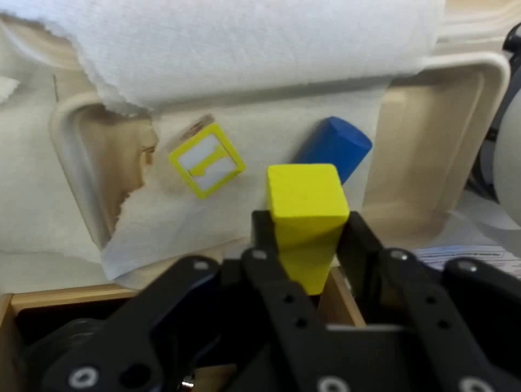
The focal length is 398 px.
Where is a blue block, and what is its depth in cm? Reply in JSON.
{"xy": [336, 146], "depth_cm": 21.4}
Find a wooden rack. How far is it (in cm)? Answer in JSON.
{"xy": [73, 295], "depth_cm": 29.3}
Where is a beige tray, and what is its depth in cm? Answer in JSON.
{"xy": [424, 141], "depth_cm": 25.1}
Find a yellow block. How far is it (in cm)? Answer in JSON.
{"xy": [309, 191], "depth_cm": 16.1}
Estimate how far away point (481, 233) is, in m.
0.261
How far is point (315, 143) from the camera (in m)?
0.224
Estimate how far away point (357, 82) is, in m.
0.204
